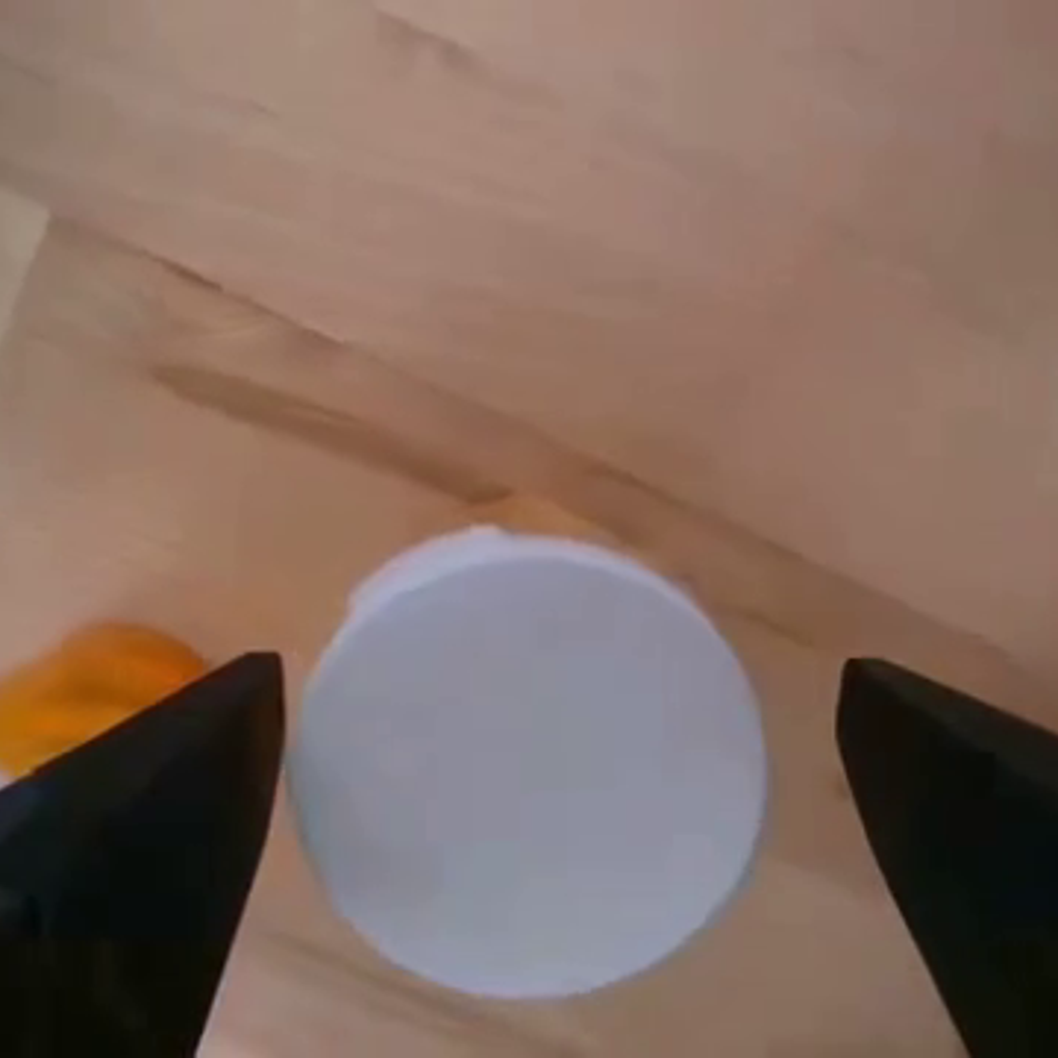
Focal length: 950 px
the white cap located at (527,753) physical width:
0.044m
